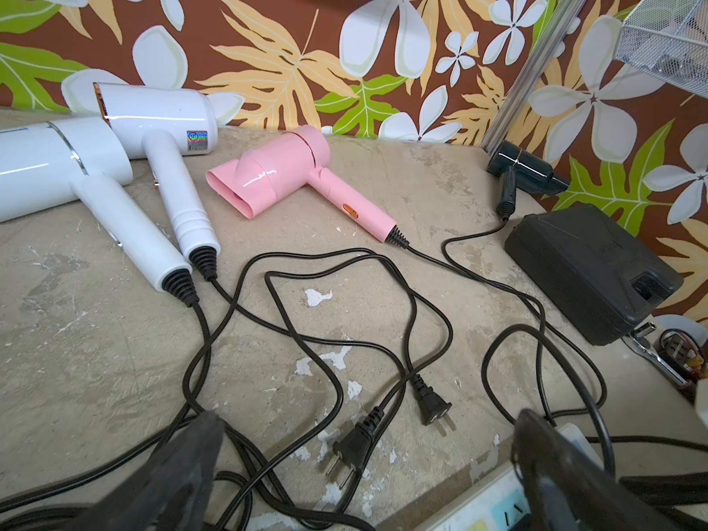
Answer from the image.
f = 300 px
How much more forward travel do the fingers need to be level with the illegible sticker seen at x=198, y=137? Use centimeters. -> Moving straight along its axis, the tool tip reaches the level of the illegible sticker seen at x=198, y=137 after 33.5cm.
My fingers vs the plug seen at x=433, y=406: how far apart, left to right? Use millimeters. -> Measured left/right from the fingertips, the plug seen at x=433, y=406 sits 57mm to the right.
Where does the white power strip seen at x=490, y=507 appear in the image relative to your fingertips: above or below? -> The white power strip seen at x=490, y=507 appears below the fingertips in the image.
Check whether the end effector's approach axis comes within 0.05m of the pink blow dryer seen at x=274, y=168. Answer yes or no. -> No.
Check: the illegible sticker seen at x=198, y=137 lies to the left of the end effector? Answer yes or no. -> Yes.
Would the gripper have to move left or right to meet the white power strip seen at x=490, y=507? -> In this image, the white power strip seen at x=490, y=507 sits on the gripper's right.
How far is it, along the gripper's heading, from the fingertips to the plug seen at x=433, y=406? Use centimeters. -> Looking down the gripper's axis, the fingertips are behind the plug seen at x=433, y=406 by 12.1cm.
